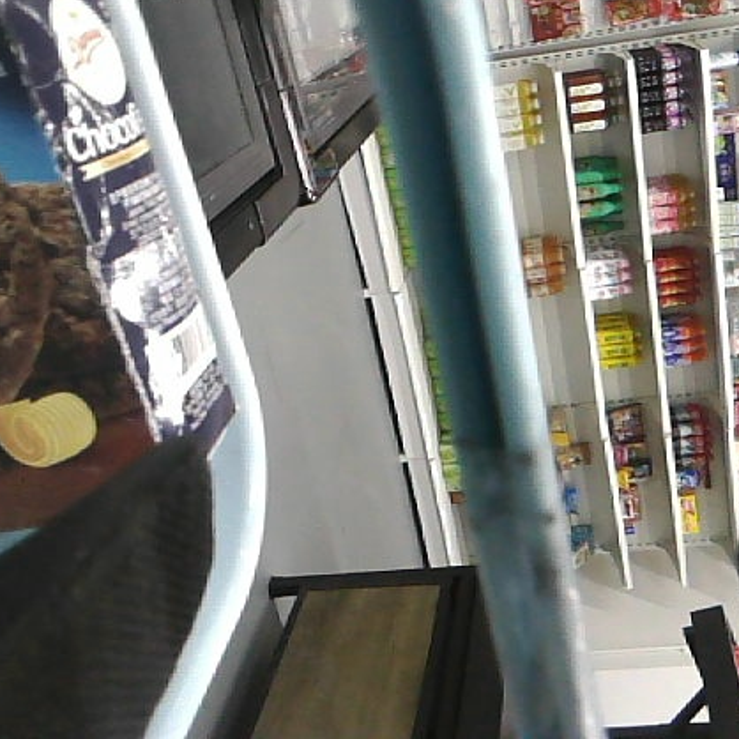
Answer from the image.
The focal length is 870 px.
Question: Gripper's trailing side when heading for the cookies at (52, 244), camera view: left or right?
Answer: right

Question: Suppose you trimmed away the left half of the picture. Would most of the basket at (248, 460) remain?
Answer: no

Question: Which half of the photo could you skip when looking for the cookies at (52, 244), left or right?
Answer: right

